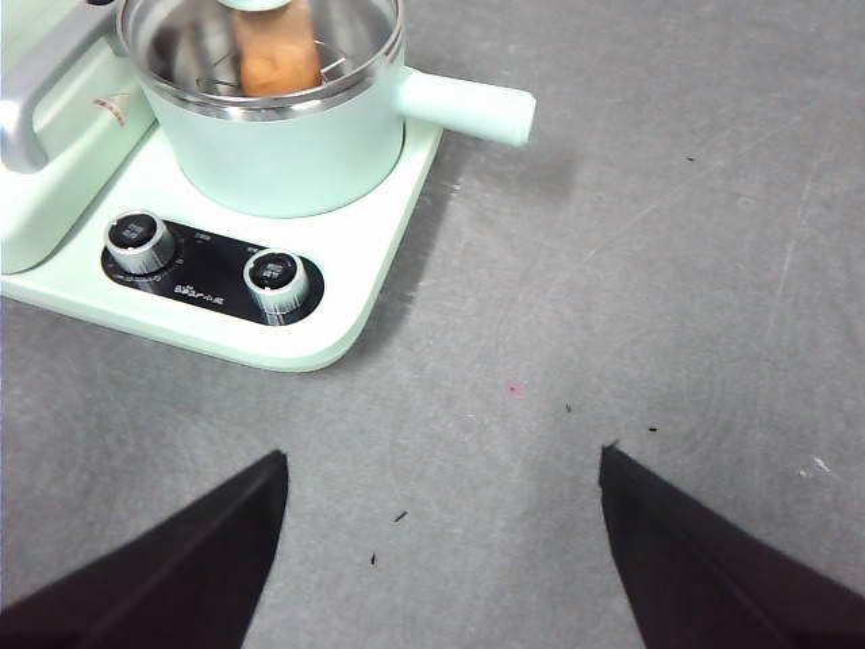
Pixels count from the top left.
Fingers up or down in cam image for the small mint-green steamer at x=299, y=154: Up.
the chrome handle at x=16, y=127 vertical offset from gripper line, gripper frame: 5.1 cm up.
the chrome handle at x=16, y=127 ahead of fingertips along the gripper's pointing direction: 24.6 cm.
